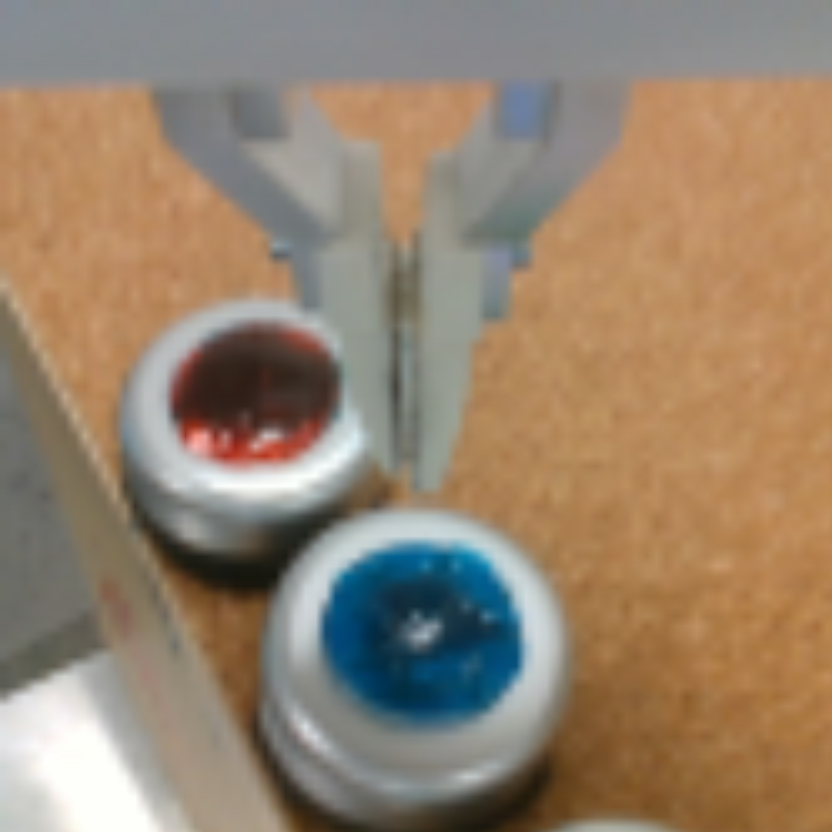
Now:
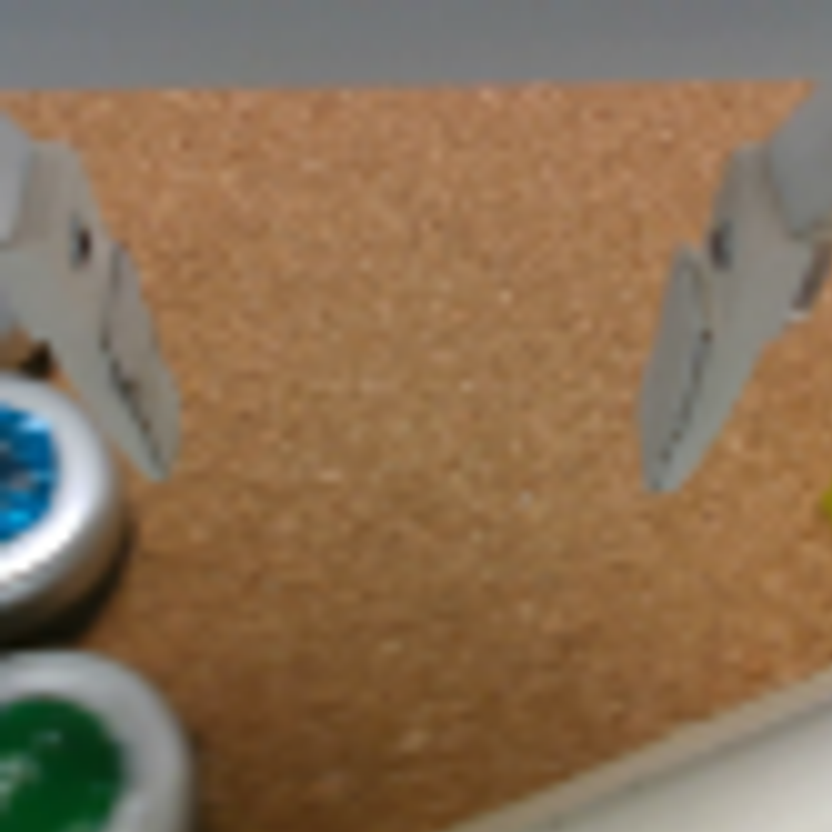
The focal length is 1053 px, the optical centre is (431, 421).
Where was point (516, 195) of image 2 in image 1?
[782, 235]
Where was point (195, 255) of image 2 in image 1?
[484, 346]
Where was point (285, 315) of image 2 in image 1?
[601, 396]
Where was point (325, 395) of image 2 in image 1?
[678, 477]
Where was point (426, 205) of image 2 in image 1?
[696, 259]
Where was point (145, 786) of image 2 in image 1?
out of view
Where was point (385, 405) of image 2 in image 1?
[745, 478]
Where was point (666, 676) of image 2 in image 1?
out of view
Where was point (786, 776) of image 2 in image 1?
out of view
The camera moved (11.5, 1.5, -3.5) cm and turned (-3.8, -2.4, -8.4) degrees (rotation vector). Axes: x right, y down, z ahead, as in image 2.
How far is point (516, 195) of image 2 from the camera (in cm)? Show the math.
Same point in image 1: (782, 235)
Lens distortion: small
Corrected for the turn = (782, 235) rotated by (3.8, 2.4, 8.4) degrees = (866, 217)
Shift in x = 866 - 516 = 350 px
Pixels from centre = 866 - 431 = 435 px
Depth = (focal length * move right - pixels from centre * move ahead) / shift = (1053 * 11.5 - 435 * (-3.5)) / 350 = (12109.5 - (-1522.5)) / 350 = 13632 / 350 = 38.9 cm
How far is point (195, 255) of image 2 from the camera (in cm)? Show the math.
Same point in image 1: (484, 346)
Lens distortion: small
Corrected for the turn = (484, 346) rotated by (3.8, 2.4, 8.4) degrees = (544, 287)
Shift in x = 544 - 195 = 349 px
Pixels from centre = 544 - 431 = 113 px
Depth = (focal length * move right - pixels from centre * move ahead) / shift = (1053 * 11.5 - 113 * (-3.5)) / 349 = (12109.5 - (-395.5)) / 349 = 12505 / 349 = 35.8 cm
